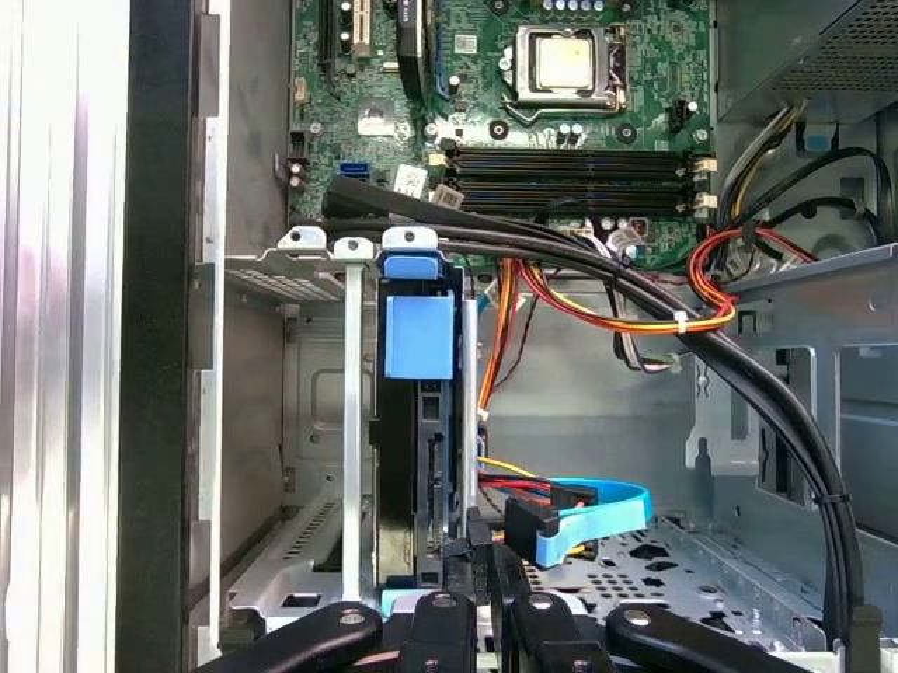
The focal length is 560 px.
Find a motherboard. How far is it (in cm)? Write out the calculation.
Location: (556, 111)
Opposite edges: (289, 134), (710, 134)
Apparent span = 710 - 289 = 421 px
Real span ≈ 24.2 cm
Distance from the camera = focal length · real span / apparent span = 560 · 24.2 / 421 = 32.2 cm
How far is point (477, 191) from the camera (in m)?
0.313
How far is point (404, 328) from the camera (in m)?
0.175
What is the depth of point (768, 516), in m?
0.269
